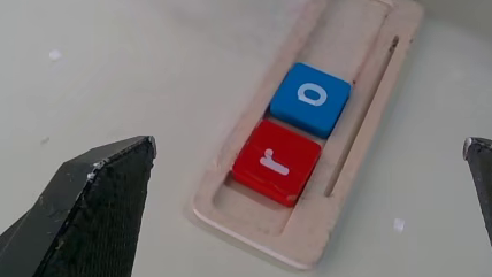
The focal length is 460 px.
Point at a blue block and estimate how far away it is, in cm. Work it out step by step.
Pixel: (309, 100)
Edges: (280, 86), (340, 113)
Size in the image = √((340 - 280)² + (113 - 86)²) = 66 px
Actual size ≈ 3.1 cm
Distance = focal length · actual size / size in the image = 460 · 3.1 / 66 = 21.6 cm
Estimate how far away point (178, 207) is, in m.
0.191
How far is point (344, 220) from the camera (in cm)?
19.4
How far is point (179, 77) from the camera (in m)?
0.225
